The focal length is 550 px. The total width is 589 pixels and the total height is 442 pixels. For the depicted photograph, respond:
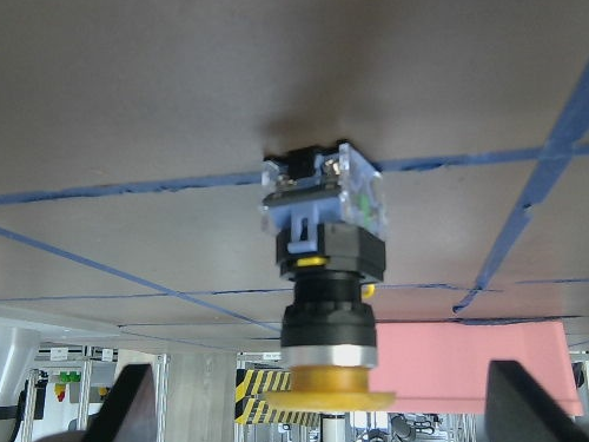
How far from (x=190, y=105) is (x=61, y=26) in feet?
0.129

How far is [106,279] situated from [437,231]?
24.2 centimetres

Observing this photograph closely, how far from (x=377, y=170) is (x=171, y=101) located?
0.077 meters

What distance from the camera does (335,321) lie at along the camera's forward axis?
0.162 meters

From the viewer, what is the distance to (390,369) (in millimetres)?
631

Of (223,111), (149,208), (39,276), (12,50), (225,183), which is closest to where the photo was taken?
(12,50)

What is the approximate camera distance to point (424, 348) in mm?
634

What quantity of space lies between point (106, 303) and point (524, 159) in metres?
0.423

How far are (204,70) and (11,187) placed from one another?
0.389ft

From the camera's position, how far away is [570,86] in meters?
0.135

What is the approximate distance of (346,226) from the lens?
0.546ft

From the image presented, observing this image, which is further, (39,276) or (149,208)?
(39,276)

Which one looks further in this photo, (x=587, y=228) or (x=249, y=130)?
(x=587, y=228)

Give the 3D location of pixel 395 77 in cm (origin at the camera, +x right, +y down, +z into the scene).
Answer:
(2.4, -3.4, 13.1)

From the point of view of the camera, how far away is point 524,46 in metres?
0.119

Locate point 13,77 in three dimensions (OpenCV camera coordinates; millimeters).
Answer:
(-67, -35, 131)

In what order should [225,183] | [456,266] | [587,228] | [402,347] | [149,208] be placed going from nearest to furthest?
[225,183] < [149,208] < [587,228] < [456,266] < [402,347]

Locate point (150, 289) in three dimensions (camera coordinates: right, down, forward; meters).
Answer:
(-0.114, 0.054, 0.433)

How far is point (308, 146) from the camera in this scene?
6.68 inches

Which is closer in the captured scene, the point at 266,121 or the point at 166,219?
the point at 266,121

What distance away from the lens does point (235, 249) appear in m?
0.302

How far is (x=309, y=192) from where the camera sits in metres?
0.167
